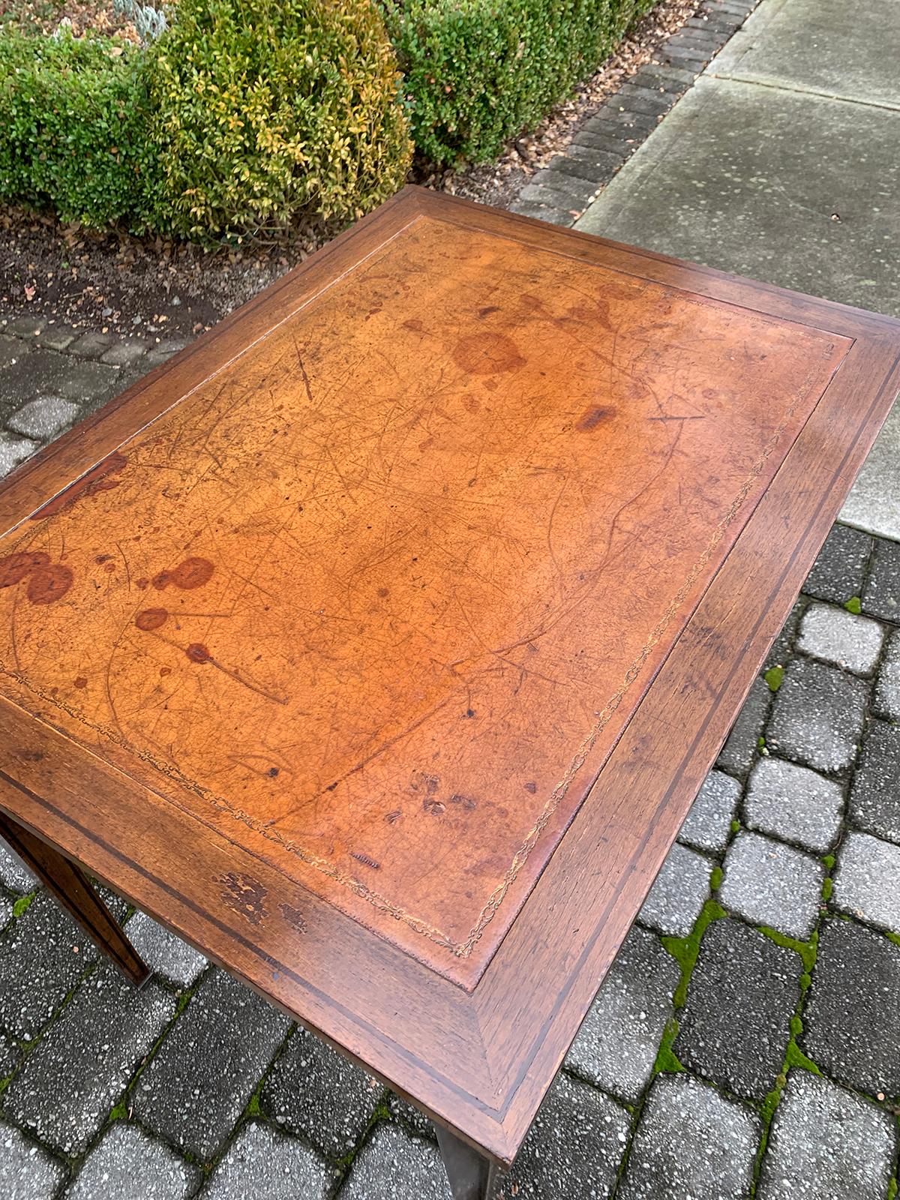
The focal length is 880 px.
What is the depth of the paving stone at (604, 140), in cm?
474.6
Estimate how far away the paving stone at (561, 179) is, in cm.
450.4
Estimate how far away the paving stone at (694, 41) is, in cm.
548.8
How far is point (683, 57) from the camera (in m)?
5.363
